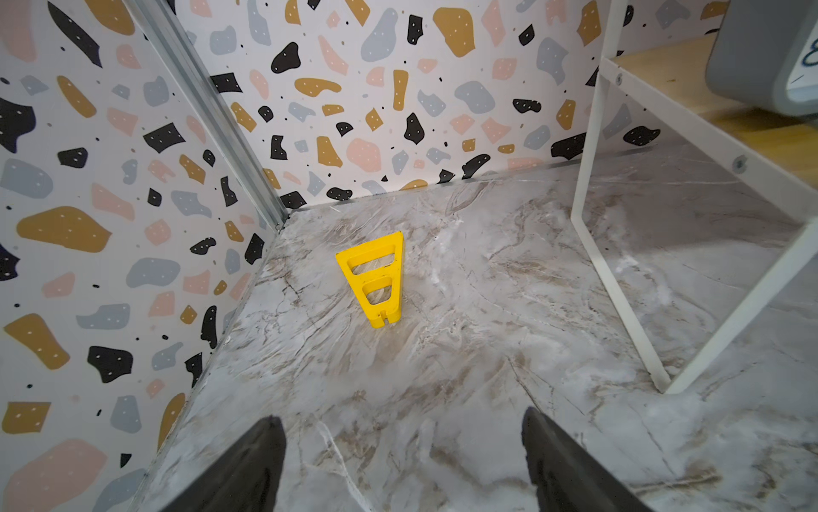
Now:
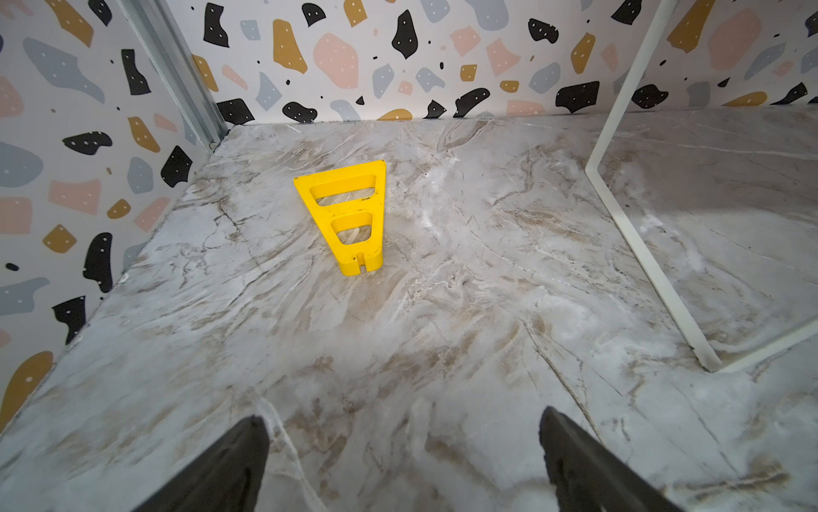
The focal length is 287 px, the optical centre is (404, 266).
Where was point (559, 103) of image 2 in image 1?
[554, 154]
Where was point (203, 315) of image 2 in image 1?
[278, 363]
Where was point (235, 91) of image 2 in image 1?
[292, 186]
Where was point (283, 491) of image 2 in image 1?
[334, 484]
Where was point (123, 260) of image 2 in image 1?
[223, 323]
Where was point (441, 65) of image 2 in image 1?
[445, 144]
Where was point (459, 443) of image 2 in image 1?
[453, 452]
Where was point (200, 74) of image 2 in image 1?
[268, 180]
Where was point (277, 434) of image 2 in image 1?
[330, 445]
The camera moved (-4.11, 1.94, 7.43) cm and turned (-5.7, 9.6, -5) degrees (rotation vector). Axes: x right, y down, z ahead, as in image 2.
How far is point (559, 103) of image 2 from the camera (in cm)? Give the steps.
In image 1: (554, 154)
Lens distortion: small, but non-square pixels can throw off triangulation
Depth: about 40.9 cm
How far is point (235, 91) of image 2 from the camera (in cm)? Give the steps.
In image 1: (292, 186)
Lens distortion: small, but non-square pixels can throw off triangulation
Depth: about 39.3 cm
